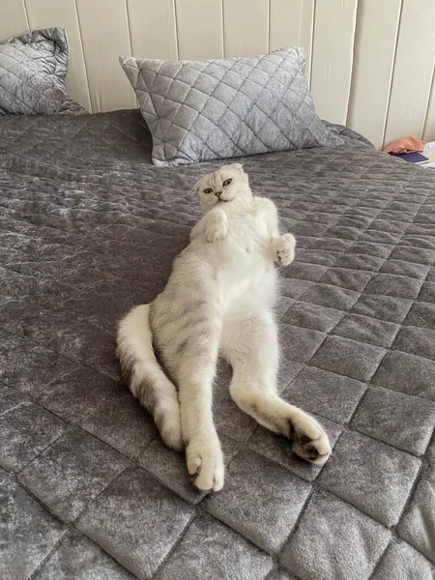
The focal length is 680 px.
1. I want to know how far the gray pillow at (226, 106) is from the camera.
230 cm
